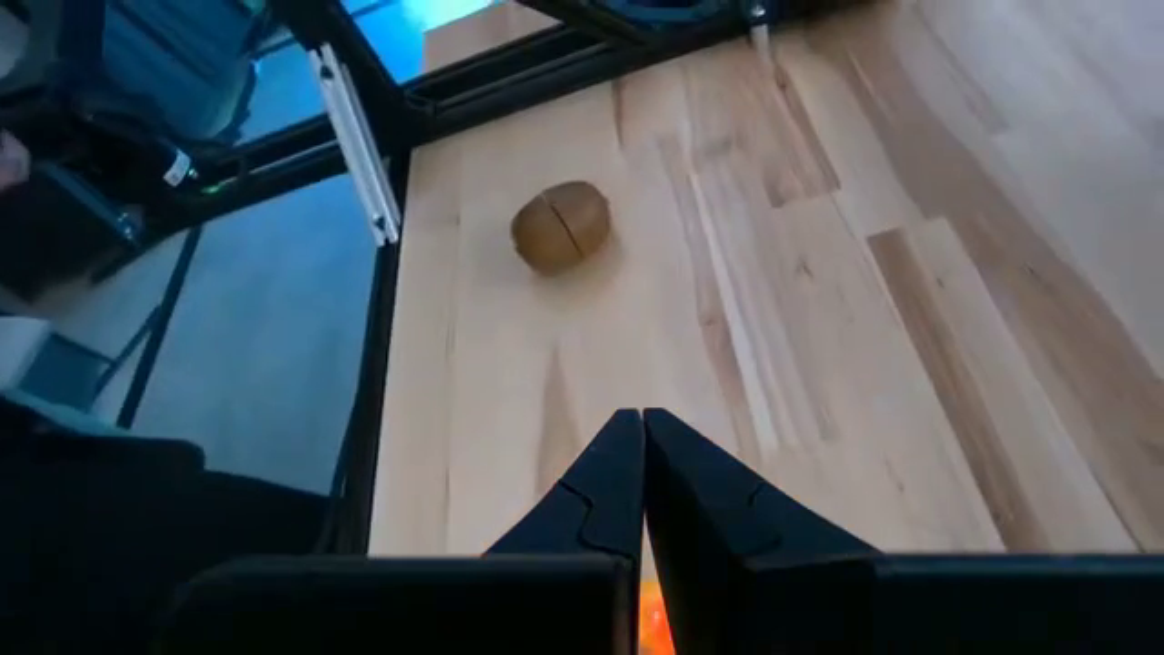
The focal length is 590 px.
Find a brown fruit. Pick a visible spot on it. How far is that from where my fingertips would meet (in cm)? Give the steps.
Where the fingertips would meet: pixel (651, 429), depth ≈ 10.9 cm
Brown fruit: pixel (559, 226), depth ≈ 36.5 cm
Ahead = object depth − fingertip depth = 36.5 − 10.9 = 25.6 cm
Right of the fingertips ≈ -3.2 cm
Down from the fingertips ≈ -8.2 cm
Distance = √(ahead² + right² + down²) = √(25.6² + (-3.2)² + (-8.2)²) = 27.1 cm
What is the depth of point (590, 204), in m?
0.372
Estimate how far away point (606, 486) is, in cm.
7.3
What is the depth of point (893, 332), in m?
0.306
